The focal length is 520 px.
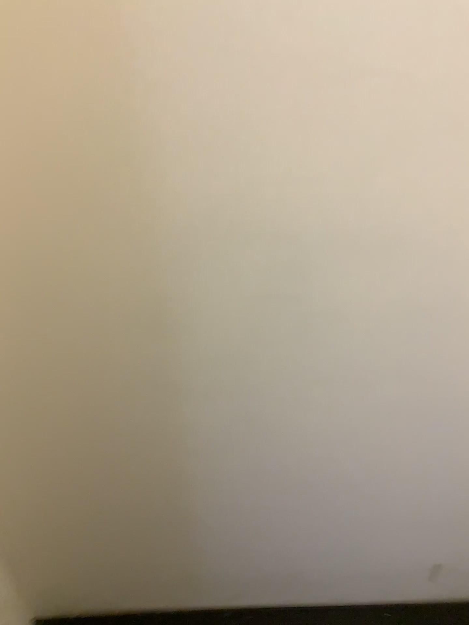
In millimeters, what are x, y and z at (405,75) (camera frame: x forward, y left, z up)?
(676, -224, 300)

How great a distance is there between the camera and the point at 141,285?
851mm

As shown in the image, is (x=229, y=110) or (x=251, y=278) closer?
(x=229, y=110)

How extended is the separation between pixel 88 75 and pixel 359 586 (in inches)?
53.4

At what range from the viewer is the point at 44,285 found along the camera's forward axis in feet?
2.78

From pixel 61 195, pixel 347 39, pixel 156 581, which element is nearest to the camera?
pixel 347 39

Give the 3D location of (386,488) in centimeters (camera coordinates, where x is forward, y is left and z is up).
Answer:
(115, -34, -41)

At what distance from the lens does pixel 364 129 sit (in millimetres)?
716

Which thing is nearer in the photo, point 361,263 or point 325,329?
point 361,263

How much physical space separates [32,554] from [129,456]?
443 millimetres

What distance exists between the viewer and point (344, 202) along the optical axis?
2.54 feet

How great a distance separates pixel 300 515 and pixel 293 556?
173 millimetres

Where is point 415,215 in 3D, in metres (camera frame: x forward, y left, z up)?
(0.78, -0.27, 0.14)

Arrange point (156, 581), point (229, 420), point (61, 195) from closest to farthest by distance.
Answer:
point (61, 195) < point (229, 420) < point (156, 581)

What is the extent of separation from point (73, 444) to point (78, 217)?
51 centimetres

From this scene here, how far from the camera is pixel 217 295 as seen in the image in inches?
34.0

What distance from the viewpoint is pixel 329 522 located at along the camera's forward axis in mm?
1225

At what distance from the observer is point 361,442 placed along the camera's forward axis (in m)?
1.07

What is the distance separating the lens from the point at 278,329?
2.97ft

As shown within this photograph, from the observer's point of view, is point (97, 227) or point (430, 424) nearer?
point (97, 227)

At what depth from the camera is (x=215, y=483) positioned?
1.13m

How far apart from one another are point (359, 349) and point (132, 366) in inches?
16.2

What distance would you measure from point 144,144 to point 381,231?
1.24 ft
